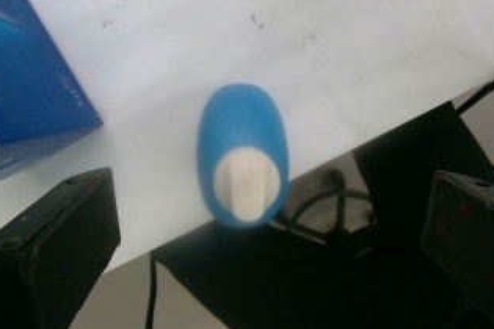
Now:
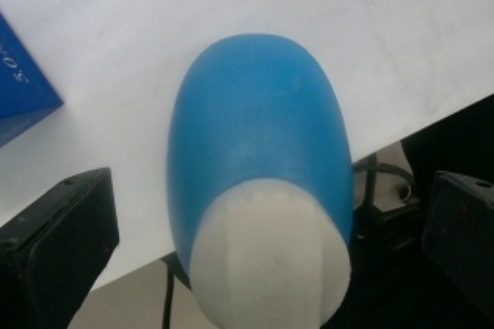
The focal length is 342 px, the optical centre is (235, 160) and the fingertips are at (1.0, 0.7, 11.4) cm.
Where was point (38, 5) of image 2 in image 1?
[91, 57]
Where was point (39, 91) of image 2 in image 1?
[89, 114]
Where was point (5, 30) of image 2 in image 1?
[69, 72]
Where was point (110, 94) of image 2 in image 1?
[137, 118]
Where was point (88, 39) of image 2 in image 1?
[124, 80]
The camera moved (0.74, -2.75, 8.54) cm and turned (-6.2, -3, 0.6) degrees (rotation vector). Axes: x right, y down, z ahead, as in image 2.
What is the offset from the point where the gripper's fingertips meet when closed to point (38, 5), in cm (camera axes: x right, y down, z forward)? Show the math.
Match in image 1: (91, 57)
Lens distortion: small
With the camera's turn undone = (91, 57) rotated by (6.2, 3, -0.6) degrees = (105, 19)
Disparity in x = 105 - 38 = 67 px
Pixels from centre = 105 - 235 = -130 px
Depth = (focal length * move right - pixels from centre * move ahead) / disparity = (342 * 0.74 - (-130) * 8.54) / 67 = (253.08 - (-1110.2)) / 67 = 1363.28 / 67 = 20.3 cm
Right of the camera = (x - centre x) * depth / focal length = (38 - 235) * 20.3 / 342 = -11.7 cm
Down from the camera = (y - centre y) * depth / focal length = (5 - 160) * 20.3 / 342 = -9.2 cm
From the fingertips = (right, down, depth) - fingertips = (-11.7, -9.2, 20.3) - (1.0, 0.7, 11.4) = (-12.7, -9.9, 8.9) cm
Would closing now pinch that exact spot? no
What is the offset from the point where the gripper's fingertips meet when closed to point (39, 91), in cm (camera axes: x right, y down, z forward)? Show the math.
Match in image 1: (89, 114)
Lens distortion: small
With the camera's turn undone = (89, 114) rotated by (6.2, 3, -0.6) degrees = (106, 78)
Disparity in x = 106 - 39 = 67 px
Pixels from centre = 106 - 235 = -129 px
Depth = (focal length * move right - pixels from centre * move ahead) / disparity = (342 * 0.74 - (-129) * 8.54) / 67 = (253.08 - (-1101.66)) / 67 = 1354.74 / 67 = 20.2 cm
Right of the camera = (x - centre x) * depth / focal length = (39 - 235) * 20.2 / 342 = -11.6 cm
Down from the camera = (y - centre y) * depth / focal length = (91 - 160) * 20.2 / 342 = -4.1 cm
From the fingertips = (right, down, depth) - fingertips = (-11.6, -4.1, 20.2) - (1.0, 0.7, 11.4) = (-12.6, -4.8, 8.8) cm
Would closing now pinch that exact spot? no
